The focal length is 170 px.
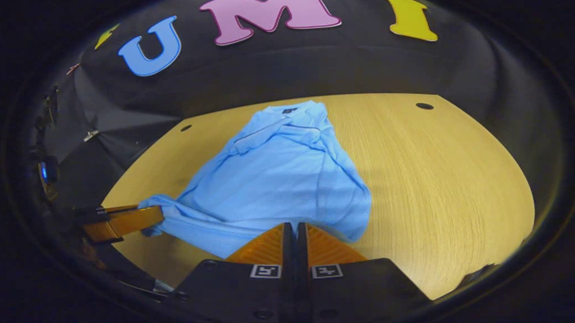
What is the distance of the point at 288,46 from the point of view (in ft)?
1.35

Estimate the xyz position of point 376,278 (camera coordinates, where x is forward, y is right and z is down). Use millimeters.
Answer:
(49, 41, 62)

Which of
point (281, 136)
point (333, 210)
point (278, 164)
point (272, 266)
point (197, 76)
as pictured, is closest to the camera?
point (272, 266)

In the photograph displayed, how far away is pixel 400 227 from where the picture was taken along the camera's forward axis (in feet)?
0.55

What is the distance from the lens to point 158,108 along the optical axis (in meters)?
0.56

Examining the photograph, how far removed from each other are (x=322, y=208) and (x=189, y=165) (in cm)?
37.8

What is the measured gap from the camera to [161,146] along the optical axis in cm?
59.3

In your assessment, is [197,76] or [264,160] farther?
[197,76]

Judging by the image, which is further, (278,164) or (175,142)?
(175,142)

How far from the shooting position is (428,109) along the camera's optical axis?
1.244ft

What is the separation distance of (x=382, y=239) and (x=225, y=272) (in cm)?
19.1

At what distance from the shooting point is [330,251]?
0.300 ft

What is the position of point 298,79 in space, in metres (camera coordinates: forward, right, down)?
(0.542, 0.038, -0.338)

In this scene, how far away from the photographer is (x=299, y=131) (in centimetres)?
38.2

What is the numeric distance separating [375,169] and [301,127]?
0.673ft

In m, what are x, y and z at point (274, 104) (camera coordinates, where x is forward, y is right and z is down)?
(0.612, -0.050, -0.245)

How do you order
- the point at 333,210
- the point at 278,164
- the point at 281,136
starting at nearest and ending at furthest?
the point at 333,210
the point at 278,164
the point at 281,136

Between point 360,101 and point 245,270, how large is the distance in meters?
0.59

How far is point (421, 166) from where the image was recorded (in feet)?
0.76

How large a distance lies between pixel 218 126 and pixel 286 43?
0.41m

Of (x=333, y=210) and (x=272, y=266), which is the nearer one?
(x=272, y=266)

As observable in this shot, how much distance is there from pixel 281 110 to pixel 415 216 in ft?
1.63

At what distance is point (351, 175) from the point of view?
257 millimetres
